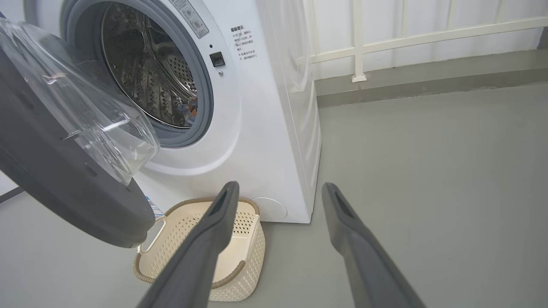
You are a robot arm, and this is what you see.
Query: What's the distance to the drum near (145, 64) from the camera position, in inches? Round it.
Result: It's about 25 in away.
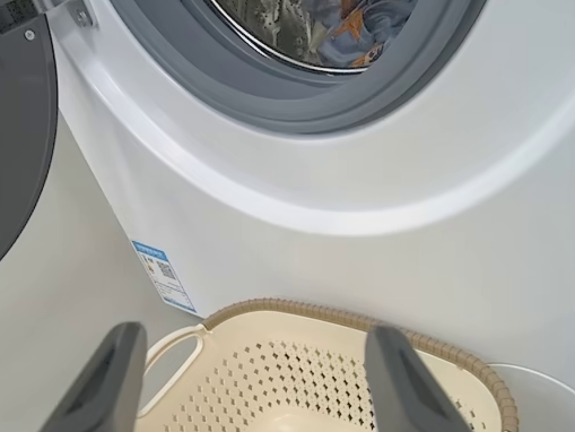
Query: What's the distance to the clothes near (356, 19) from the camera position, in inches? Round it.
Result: It's about 21 in away.
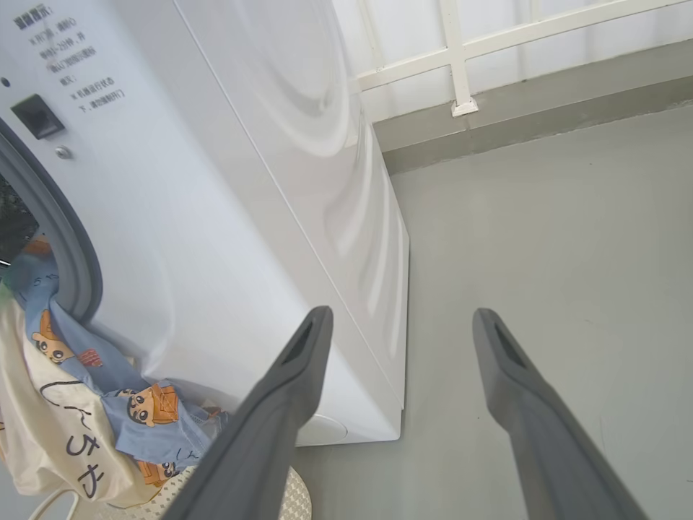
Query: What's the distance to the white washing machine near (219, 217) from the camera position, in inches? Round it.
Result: It's about 9 in away.
